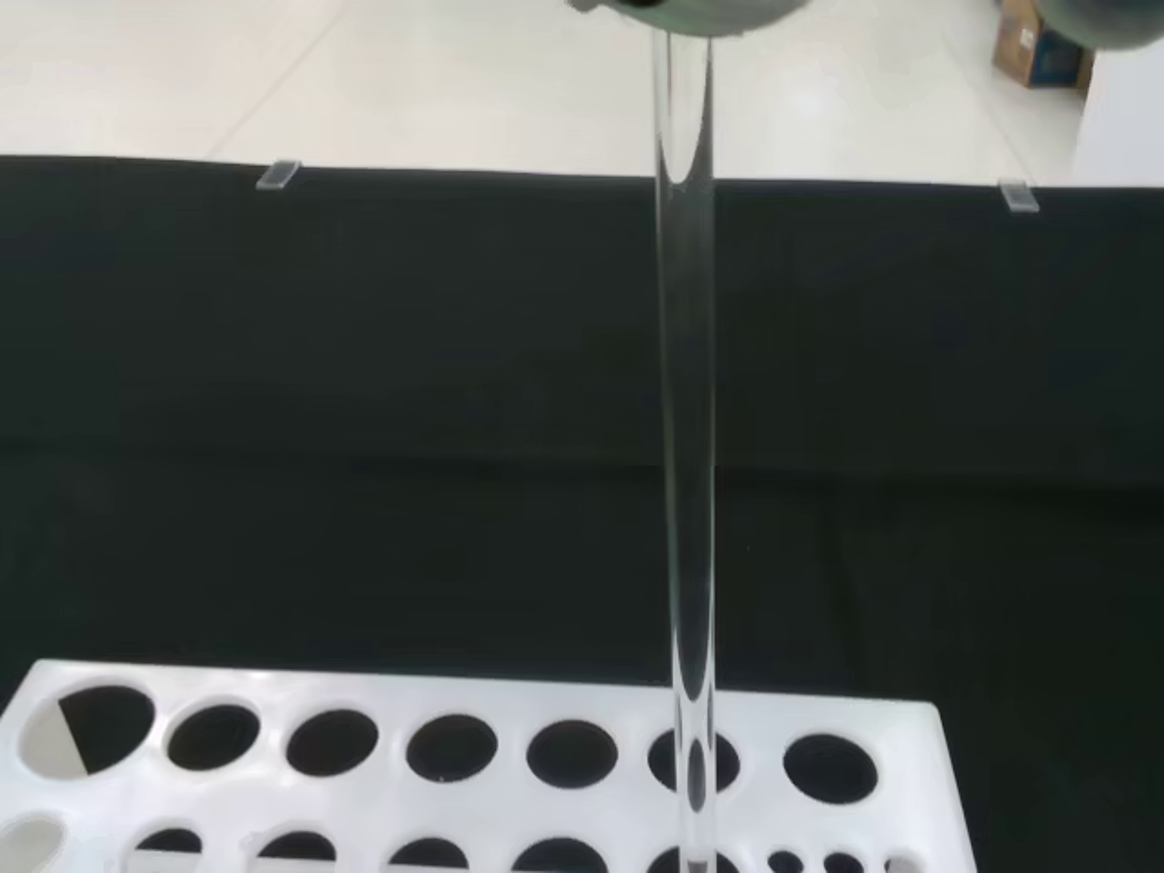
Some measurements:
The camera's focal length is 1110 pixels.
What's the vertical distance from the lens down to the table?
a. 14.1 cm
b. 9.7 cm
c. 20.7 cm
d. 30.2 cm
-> d
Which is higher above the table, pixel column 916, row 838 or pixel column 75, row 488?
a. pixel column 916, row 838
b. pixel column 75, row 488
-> a
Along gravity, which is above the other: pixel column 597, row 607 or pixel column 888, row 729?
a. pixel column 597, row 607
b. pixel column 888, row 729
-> b
